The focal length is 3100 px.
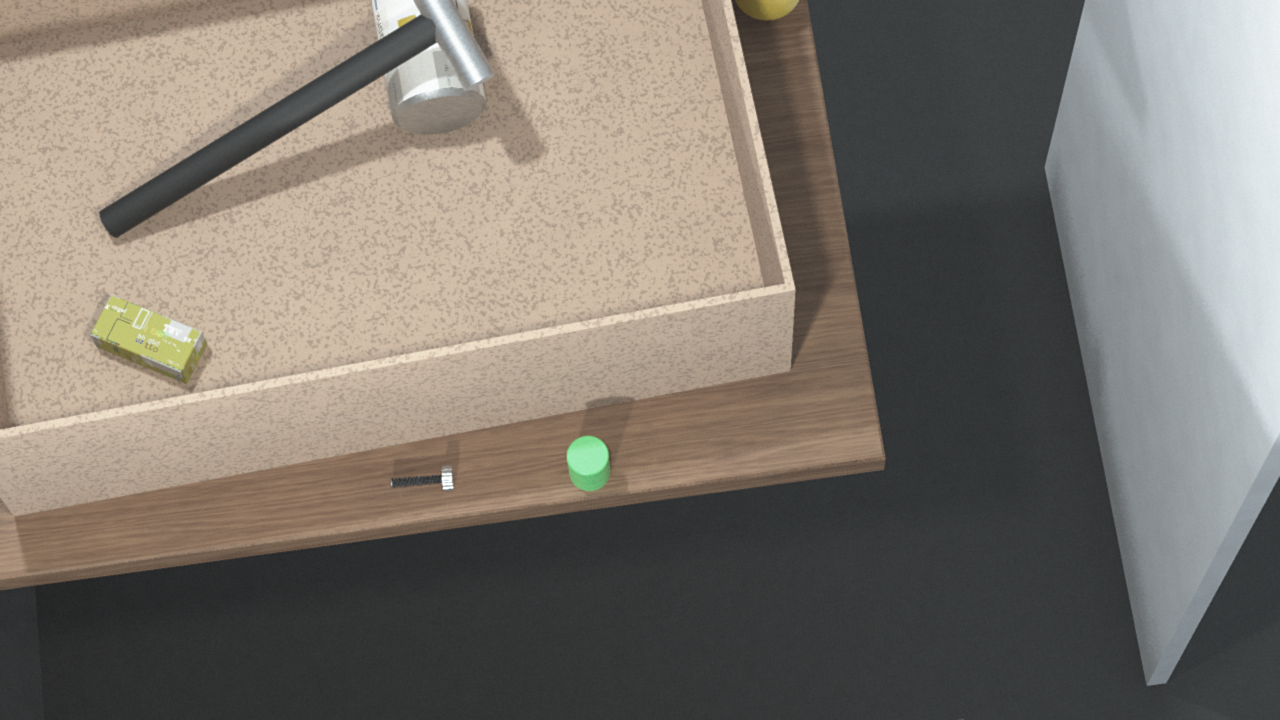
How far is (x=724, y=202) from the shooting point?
241.5 cm

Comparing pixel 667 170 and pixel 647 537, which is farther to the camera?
pixel 647 537

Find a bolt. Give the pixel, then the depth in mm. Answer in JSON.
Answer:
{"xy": [428, 480], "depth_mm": 2333}

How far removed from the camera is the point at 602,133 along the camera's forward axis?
95.99 inches

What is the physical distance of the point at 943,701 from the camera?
10.274ft

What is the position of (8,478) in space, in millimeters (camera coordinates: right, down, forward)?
(-462, 87, 2266)

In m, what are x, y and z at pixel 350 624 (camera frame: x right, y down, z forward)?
(-0.297, 0.271, 3.175)

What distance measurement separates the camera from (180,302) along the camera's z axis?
94.41 inches

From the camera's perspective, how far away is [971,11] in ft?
11.143

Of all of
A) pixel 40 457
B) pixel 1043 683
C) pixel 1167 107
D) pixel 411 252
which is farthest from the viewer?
pixel 1043 683

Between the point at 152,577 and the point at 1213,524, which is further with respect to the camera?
the point at 152,577

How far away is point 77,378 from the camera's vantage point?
2.379 m

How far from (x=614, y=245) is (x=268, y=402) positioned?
330mm

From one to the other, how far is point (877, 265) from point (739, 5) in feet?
2.905

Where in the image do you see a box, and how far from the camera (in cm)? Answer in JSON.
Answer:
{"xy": [149, 339], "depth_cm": 235.7}

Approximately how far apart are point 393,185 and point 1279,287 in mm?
686

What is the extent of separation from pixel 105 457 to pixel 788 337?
510 mm

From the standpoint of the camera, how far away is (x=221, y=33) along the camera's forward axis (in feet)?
8.126

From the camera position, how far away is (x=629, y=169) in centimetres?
242.7
